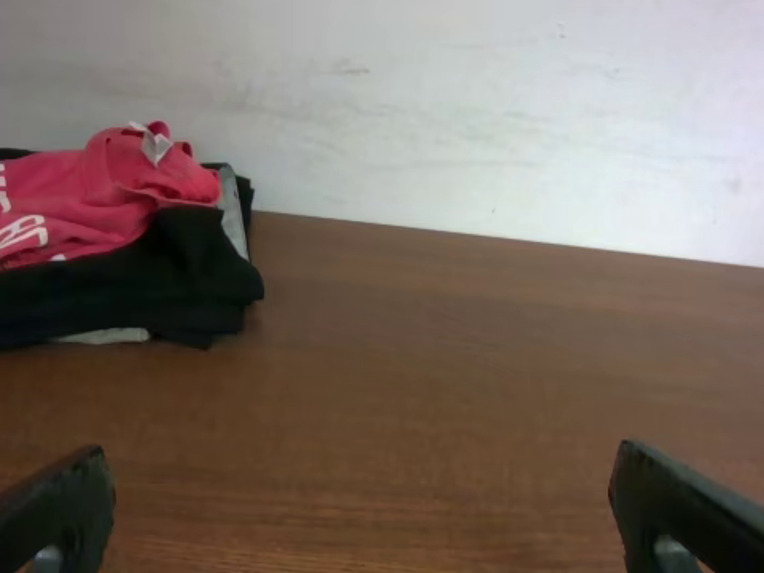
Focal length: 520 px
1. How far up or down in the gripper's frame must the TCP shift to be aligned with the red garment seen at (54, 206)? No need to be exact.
down by 5cm
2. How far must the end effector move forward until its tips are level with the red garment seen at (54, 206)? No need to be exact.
~33cm
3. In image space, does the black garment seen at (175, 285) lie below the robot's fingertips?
no
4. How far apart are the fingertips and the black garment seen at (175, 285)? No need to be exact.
~33cm
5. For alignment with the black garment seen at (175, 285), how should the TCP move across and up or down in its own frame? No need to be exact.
left by 15cm / down by 10cm
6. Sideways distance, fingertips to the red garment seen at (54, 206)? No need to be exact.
left by 25cm
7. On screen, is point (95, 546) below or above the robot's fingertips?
below
